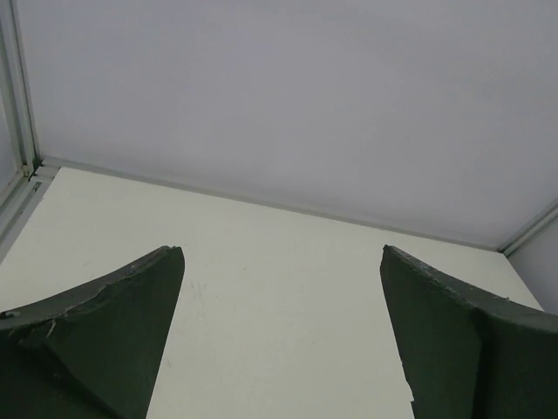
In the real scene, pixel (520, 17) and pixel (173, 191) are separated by 677 millimeters, point to point.
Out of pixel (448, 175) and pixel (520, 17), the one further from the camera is pixel (448, 175).
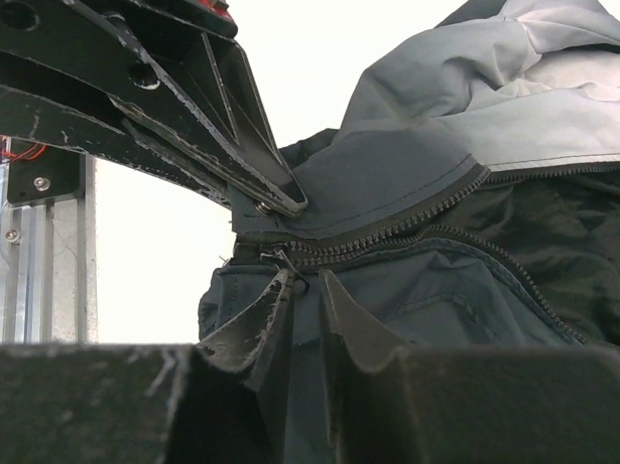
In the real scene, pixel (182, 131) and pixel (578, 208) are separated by 362 millimeters, point to point.
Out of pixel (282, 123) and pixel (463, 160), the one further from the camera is pixel (282, 123).
